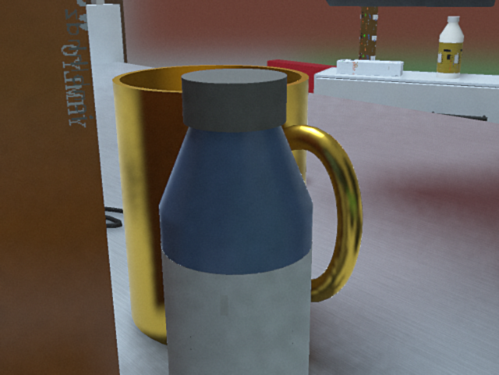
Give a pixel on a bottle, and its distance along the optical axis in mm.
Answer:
[236,232], 156 mm

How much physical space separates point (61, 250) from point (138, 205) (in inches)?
2.86

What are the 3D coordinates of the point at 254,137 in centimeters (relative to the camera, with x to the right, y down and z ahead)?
(0.1, -1.4, 15.9)

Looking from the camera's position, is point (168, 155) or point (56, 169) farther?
point (168, 155)

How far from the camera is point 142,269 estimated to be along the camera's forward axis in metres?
0.255

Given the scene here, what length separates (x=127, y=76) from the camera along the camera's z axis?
0.267 m

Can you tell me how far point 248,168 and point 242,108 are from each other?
16mm

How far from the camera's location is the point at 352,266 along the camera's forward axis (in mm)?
231

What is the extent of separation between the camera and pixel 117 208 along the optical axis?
41.3cm

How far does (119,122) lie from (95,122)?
0.077 m

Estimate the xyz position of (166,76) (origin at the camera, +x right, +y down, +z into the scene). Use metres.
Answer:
(-0.041, -0.055, 0.290)

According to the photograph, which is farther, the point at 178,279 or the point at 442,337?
the point at 442,337

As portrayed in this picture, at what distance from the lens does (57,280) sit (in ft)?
0.579

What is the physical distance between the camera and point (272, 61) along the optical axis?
11.926 feet

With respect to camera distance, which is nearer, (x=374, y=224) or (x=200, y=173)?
(x=200, y=173)

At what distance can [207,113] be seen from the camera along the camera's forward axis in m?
0.156

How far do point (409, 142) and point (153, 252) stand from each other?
412 millimetres

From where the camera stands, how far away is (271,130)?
6.41 inches
